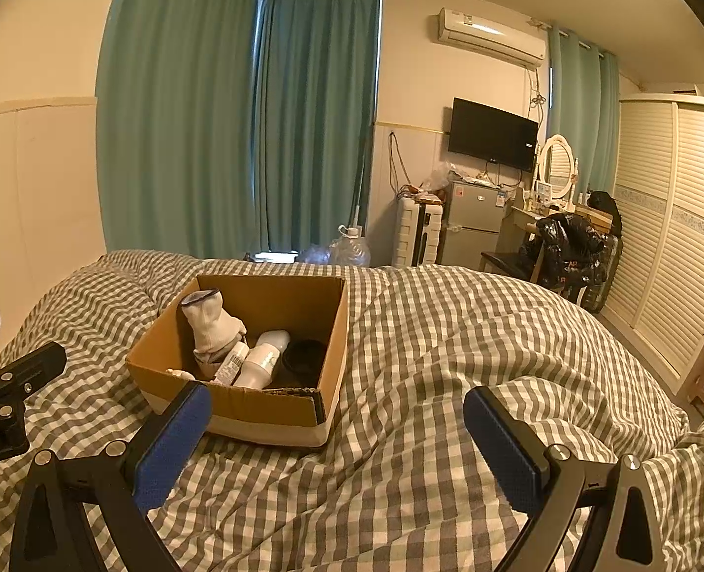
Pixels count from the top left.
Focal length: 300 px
1. For the spot at (x=263, y=204) and the spot at (x=382, y=557), how much farther from the camera is the first, in inches?
~84.2 inches.
2. For the spot at (x=319, y=193) and the spot at (x=468, y=347), how much farther from the camera is the first, in inches?
~72.9 inches.
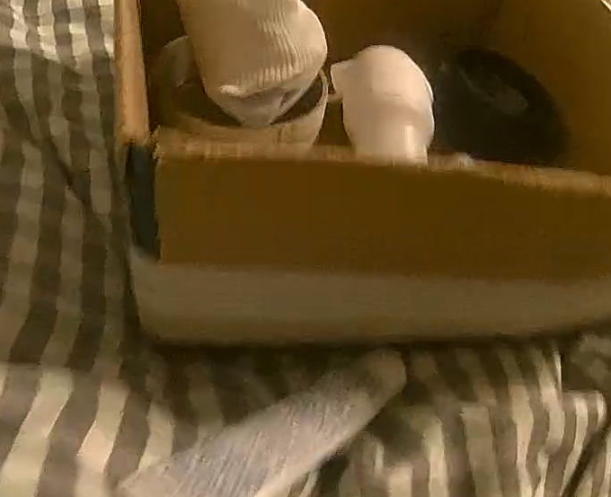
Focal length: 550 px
3. For the spot at (x=495, y=83) and the spot at (x=104, y=248), how much farther from the camera is the first, in inches?
~2.5 inches.
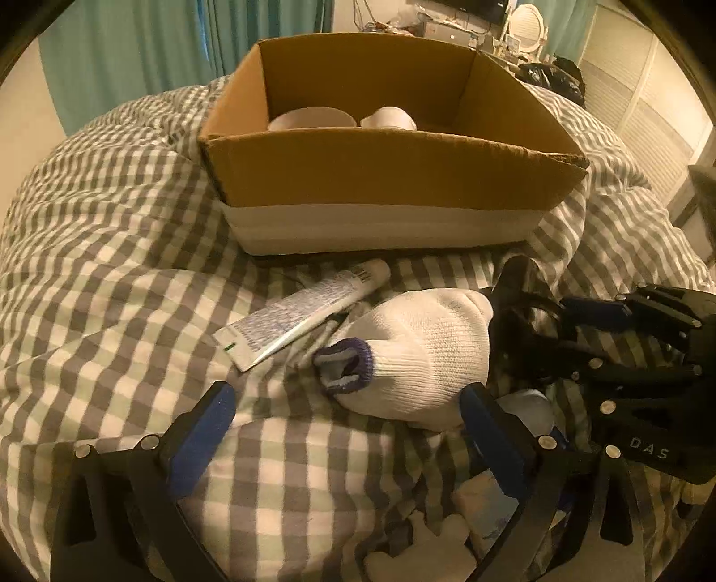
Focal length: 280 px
4. For the spot at (x=424, y=172) and the spot at (x=241, y=457), how much farther from the camera is the first, in inches?
~1.1 inches.
